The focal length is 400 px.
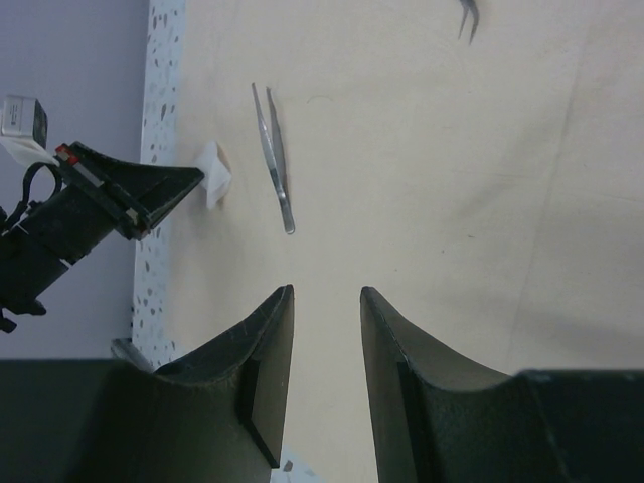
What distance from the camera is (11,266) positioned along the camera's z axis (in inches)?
13.01

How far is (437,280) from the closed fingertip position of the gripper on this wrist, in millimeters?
106

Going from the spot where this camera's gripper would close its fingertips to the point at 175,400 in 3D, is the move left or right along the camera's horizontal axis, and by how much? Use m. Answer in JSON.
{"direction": "left", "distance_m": 0.016}

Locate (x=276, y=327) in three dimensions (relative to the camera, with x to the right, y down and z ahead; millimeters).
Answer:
(-14, 20, 102)

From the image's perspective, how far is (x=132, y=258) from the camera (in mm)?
724

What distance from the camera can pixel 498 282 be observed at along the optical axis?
20.7 cm

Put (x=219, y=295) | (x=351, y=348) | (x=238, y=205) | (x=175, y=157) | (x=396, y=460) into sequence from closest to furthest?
1. (x=396, y=460)
2. (x=351, y=348)
3. (x=238, y=205)
4. (x=219, y=295)
5. (x=175, y=157)

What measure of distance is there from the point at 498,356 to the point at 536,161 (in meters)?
0.101

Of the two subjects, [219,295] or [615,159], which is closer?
[615,159]

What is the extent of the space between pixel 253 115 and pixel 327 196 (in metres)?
0.134

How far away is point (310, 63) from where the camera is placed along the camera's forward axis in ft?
1.030

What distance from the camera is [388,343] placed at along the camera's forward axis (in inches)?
3.53

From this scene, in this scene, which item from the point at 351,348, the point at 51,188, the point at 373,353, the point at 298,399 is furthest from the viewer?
the point at 51,188

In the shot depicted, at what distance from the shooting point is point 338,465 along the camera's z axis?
297 mm

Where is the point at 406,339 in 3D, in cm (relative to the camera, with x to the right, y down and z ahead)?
(1.8, 2.1, 9.3)

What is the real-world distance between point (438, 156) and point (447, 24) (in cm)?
7.5

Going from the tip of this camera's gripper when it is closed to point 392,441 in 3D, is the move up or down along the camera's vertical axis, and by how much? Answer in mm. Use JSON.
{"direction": "down", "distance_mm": 20}

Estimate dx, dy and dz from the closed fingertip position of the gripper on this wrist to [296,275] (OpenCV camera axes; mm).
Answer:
(-27, 5, 183)

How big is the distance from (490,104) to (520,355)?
0.432 ft

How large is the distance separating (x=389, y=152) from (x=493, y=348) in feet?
0.441

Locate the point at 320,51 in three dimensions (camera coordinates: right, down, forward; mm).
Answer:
(-7, -152, 306)

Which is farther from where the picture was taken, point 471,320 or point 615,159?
point 471,320

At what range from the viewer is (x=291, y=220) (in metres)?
0.335

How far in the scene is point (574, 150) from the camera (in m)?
0.180

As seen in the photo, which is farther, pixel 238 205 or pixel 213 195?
pixel 213 195

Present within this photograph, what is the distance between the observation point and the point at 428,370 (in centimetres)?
7.1

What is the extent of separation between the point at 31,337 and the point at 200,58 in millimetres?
533
